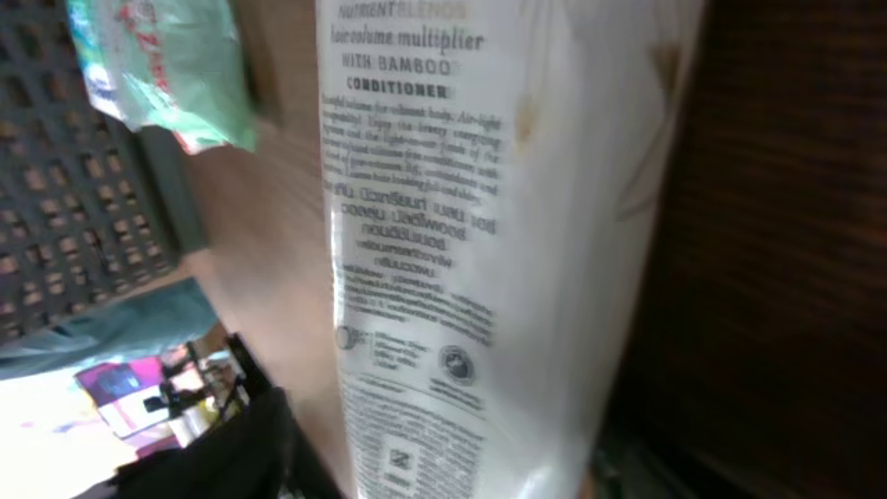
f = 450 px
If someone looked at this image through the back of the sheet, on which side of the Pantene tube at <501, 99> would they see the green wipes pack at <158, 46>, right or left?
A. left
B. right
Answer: B.
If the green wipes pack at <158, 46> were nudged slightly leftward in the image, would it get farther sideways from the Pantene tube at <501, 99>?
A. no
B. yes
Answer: B.
